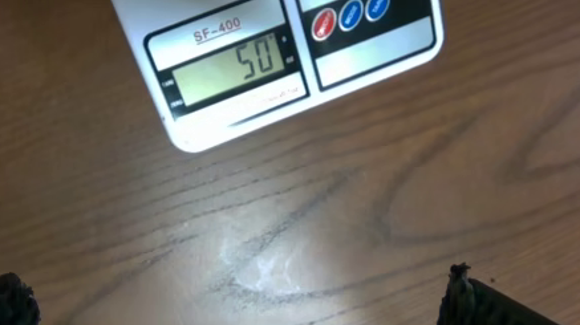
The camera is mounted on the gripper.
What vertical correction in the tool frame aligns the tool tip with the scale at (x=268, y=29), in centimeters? up 3.4
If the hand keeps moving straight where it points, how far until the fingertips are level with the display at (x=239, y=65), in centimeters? 13.3
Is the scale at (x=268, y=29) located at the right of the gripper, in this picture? yes
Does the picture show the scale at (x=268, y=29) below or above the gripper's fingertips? above
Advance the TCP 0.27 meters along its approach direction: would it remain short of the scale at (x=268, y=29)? no
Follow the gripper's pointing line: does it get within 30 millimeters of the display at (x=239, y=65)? yes
